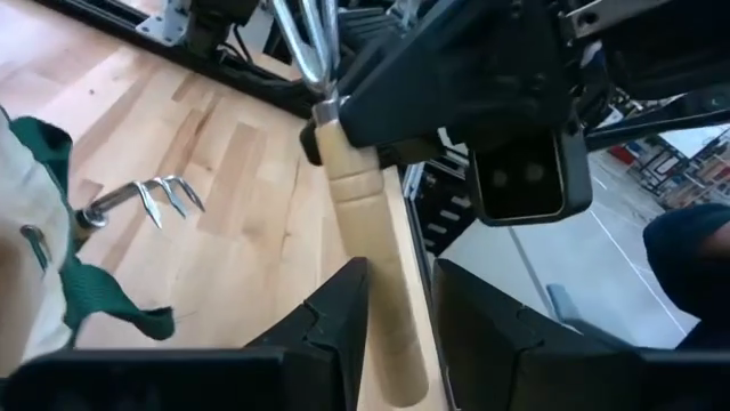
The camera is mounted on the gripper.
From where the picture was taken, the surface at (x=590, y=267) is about 287 cm away.
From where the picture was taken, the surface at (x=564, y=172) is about 16 cm away.
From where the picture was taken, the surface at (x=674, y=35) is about 12 cm away.
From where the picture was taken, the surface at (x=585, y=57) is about 12 cm away.
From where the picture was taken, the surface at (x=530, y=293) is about 218 cm away.
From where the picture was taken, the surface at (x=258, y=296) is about 34 cm away.
